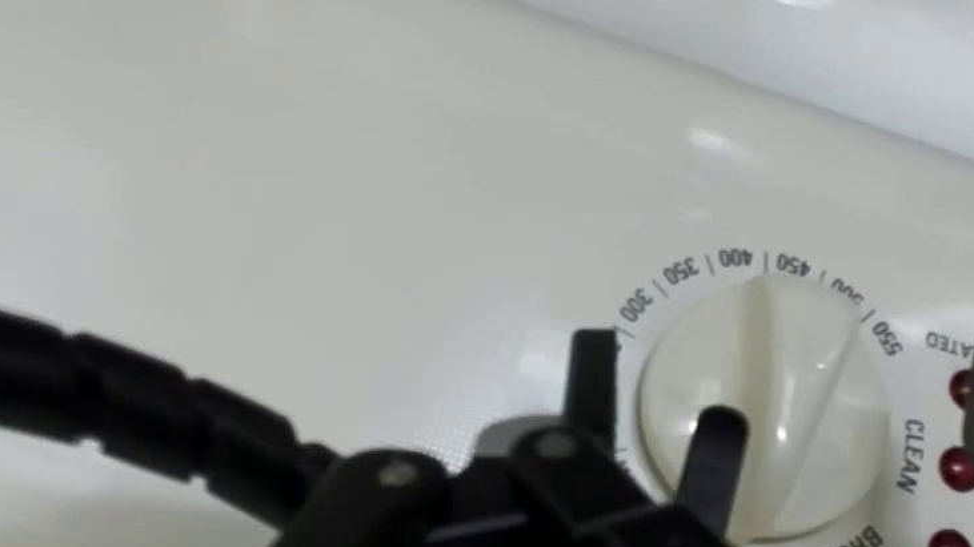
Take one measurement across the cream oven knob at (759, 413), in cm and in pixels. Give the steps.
True size ≈ 5.2 cm
Edge pixels: (720, 288), (799, 537)
Size in the image = √((799 - 720)² + (537 - 288)²) = 261 px
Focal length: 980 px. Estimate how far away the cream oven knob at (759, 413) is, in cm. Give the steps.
Depth = focal length × true size / size in the image = 980 × 5.2 / 261 = 19.5 cm
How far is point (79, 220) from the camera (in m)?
0.19
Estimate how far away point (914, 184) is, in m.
0.23
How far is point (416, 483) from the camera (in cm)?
11.3
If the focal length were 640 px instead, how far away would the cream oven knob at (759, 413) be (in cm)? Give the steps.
Depth = focal length × true size / size in the image = 640 × 5.2 / 261 = 12.8 cm
